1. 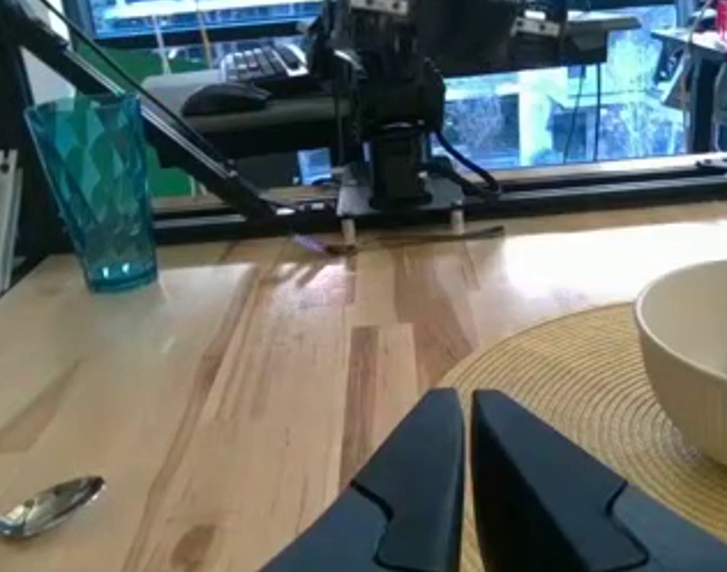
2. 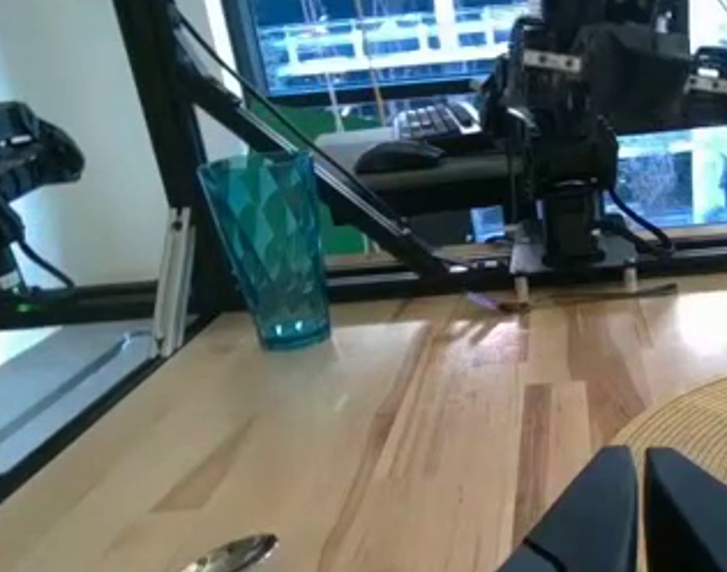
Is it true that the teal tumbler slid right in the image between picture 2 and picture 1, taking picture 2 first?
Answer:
No.
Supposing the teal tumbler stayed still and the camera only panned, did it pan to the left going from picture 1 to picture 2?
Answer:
Yes.
